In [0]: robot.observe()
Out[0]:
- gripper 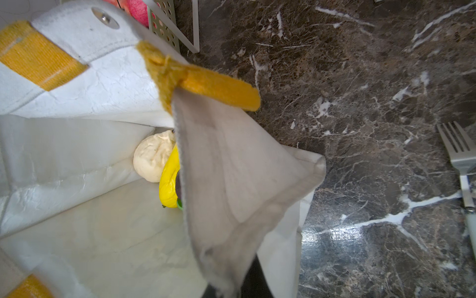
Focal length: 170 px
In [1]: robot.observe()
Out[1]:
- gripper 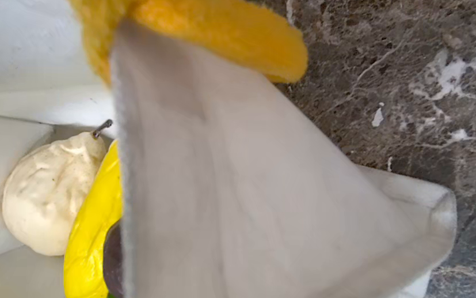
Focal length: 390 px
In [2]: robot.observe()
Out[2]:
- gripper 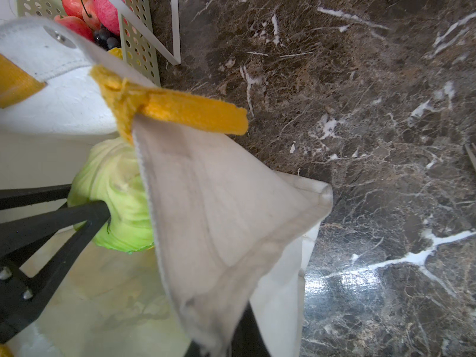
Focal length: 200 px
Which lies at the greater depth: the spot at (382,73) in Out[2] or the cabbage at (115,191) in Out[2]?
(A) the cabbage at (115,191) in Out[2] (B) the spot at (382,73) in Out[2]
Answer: B
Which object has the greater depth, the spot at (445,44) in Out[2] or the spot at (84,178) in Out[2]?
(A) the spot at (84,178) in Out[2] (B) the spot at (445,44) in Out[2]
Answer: B
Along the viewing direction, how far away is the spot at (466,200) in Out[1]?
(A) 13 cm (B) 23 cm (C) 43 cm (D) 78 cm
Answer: B
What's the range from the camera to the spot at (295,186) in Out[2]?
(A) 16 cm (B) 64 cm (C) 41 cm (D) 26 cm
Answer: D
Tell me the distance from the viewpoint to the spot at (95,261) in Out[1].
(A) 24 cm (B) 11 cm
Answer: A
